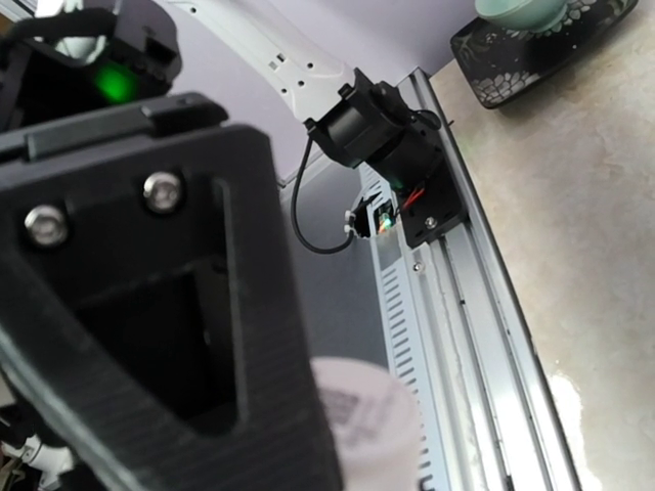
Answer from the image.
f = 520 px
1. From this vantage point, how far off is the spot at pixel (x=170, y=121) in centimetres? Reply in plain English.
9.9 cm, roughly.
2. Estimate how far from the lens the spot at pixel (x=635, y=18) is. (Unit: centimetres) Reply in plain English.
Around 44.8 cm.
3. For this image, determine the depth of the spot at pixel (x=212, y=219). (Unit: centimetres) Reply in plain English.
I'd estimate 8.8 cm.
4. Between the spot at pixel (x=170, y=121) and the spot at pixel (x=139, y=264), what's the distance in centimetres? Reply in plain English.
Approximately 3.3 cm.
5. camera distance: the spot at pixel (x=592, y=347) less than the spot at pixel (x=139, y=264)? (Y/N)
N
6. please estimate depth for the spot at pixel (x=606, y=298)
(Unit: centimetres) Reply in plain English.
Estimated at 34.4 cm.
